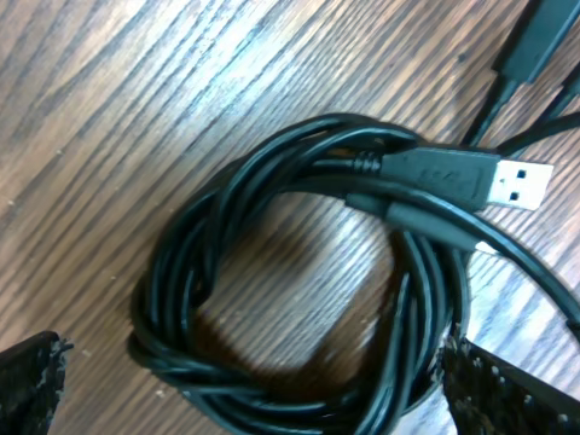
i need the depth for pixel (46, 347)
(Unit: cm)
8.3 cm.
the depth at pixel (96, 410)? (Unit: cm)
14.0 cm.
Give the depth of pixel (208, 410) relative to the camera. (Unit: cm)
12.5 cm.
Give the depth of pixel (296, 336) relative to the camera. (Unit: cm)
14.4 cm.
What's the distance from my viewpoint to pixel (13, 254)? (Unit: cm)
12.8 cm.
